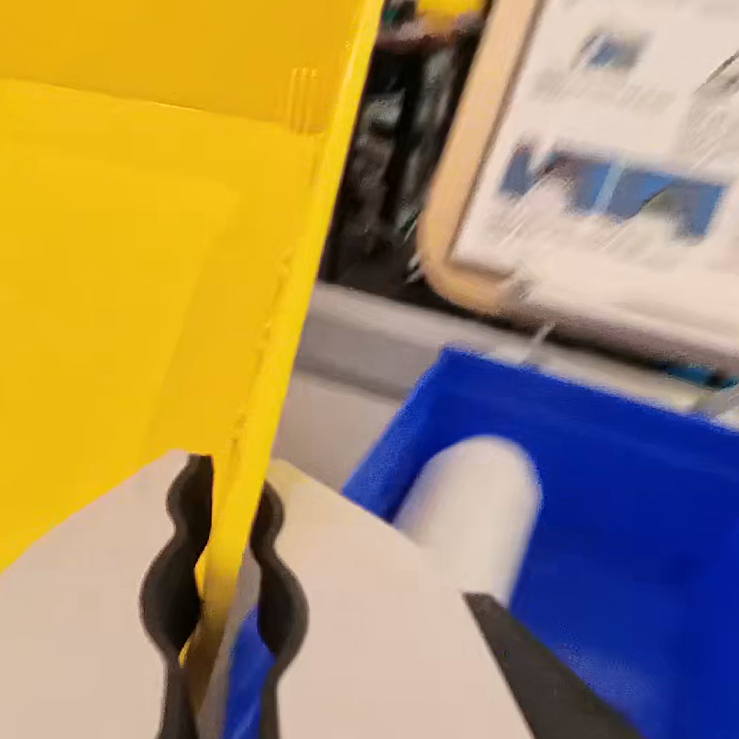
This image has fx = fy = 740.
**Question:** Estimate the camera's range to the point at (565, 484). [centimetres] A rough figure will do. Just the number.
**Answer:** 49

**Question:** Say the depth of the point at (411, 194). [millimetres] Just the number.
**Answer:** 3061

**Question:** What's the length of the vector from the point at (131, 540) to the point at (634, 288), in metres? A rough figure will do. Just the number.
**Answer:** 0.46

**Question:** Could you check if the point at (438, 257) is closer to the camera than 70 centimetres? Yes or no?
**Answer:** Yes.

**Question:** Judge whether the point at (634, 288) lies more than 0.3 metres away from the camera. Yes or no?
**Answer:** Yes.

